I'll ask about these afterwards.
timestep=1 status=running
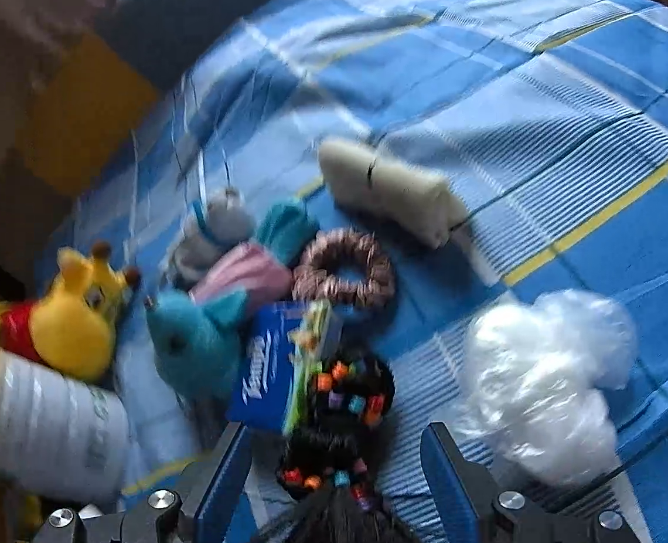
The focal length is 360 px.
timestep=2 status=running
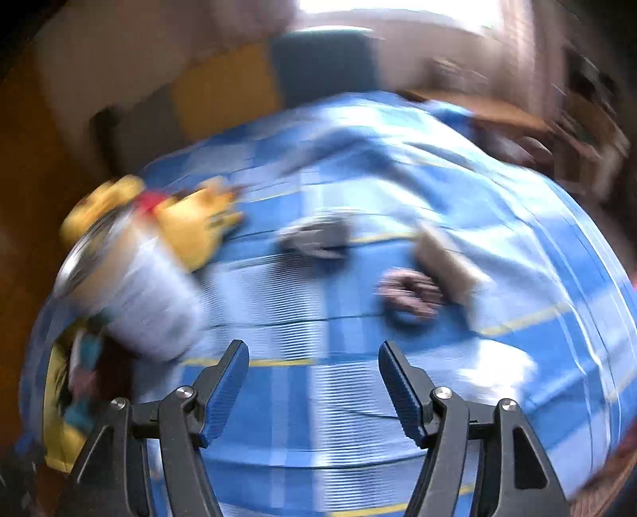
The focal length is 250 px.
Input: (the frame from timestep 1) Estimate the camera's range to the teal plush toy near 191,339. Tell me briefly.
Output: Roughly 19.8 centimeters.
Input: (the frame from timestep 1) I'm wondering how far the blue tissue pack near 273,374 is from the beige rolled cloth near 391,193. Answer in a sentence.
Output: It comes to 11.3 centimeters.
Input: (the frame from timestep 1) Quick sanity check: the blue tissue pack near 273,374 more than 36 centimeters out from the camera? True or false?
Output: False
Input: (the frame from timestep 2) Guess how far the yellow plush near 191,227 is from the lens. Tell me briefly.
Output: About 27.6 centimeters from the camera.
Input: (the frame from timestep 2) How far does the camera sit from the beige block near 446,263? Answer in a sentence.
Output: I'd estimate 23.7 centimeters.
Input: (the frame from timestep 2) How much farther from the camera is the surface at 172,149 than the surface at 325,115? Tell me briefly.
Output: Approximately 23.2 centimeters.
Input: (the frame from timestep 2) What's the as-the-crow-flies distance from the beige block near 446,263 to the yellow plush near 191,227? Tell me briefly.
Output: Looks like 30.3 centimeters.
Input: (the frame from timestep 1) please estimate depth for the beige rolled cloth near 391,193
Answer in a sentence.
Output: It's about 18.6 centimeters away.
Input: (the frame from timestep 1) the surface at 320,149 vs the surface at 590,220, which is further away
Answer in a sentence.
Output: It's the surface at 320,149.
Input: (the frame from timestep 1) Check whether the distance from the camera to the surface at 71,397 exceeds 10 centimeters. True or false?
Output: True
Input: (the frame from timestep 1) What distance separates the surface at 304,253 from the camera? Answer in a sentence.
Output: Its depth is about 23.5 centimeters.
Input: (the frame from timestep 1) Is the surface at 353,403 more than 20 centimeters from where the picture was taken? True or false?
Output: False
